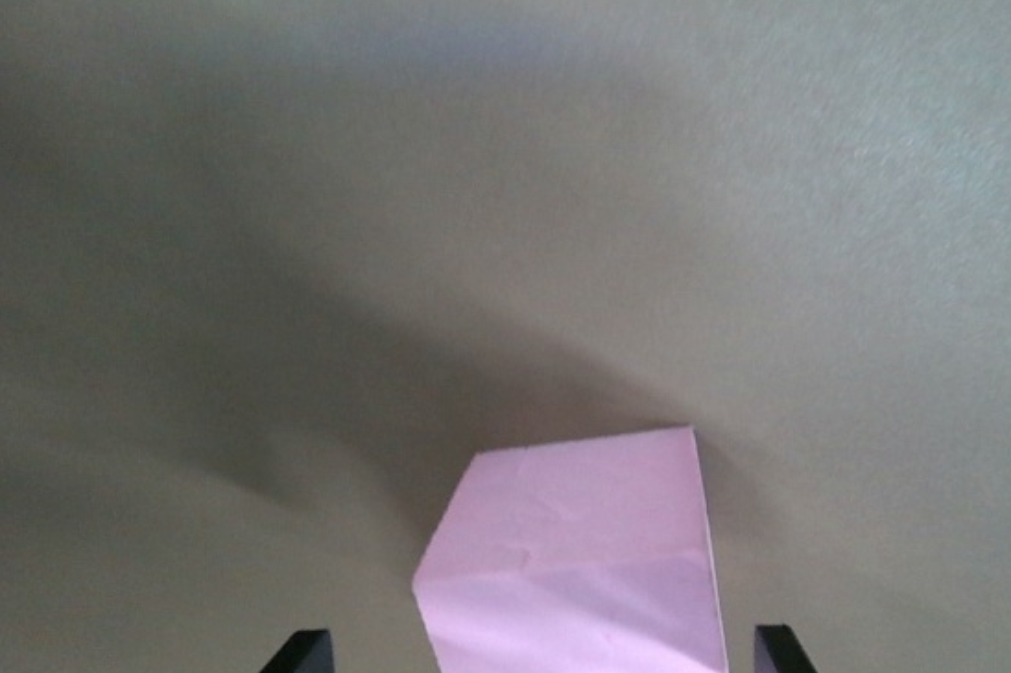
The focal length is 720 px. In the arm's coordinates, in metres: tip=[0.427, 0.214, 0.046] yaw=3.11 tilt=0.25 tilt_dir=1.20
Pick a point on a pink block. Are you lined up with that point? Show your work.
Pink block: pixel (565, 578)
Going straight down, the gripper lands at: (545, 636)
Gap right in the image ≈ 0.006 m
Gap up in the image ≈ 0.021 m
Image right, in the arm's axes = (cos(yaw), sin(yaw)) = (cos(3.11), sin(3.11)) = (-1.000, 0.032)
Image up, in the arm's axes = (-sin(yaw), cos(yaw)) = (-0.032, -1.000)
Move = gap right × image right + gap up × image up = 0.006 × (-1.000, 0.032) + 0.021 × (-0.032, -1.000) = (-0.007, -0.021) m
Goal = tip + move = (0.427, 0.214) + (-0.007, -0.021) = (0.420, 0.193) m
Length of the move = √((-0.007)² + (-0.021)²) = 0.022 m
Lined up (within 0.02 m)? 0.022 ≥ 0.02, so no
